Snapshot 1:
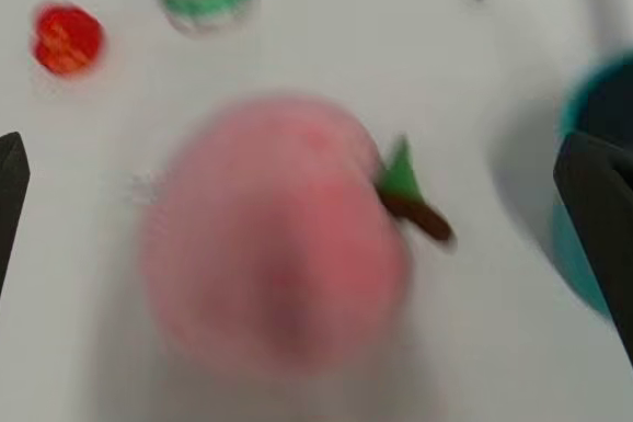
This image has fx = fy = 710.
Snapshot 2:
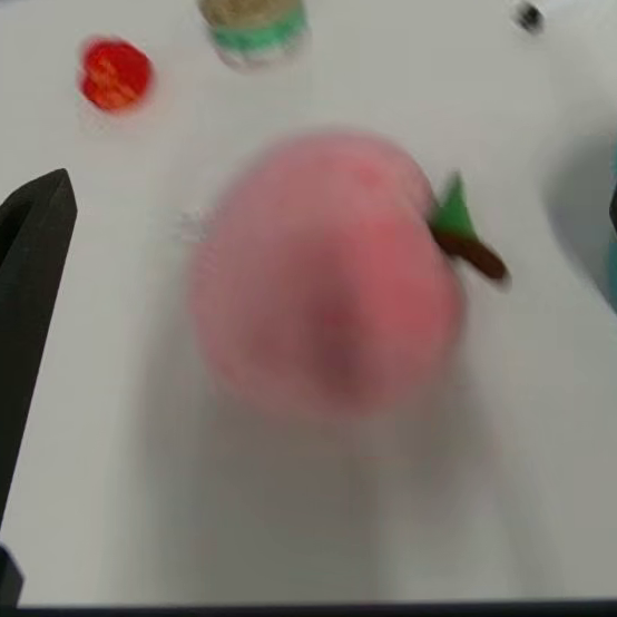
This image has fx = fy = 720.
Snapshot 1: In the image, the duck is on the left.
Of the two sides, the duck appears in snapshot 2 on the left.
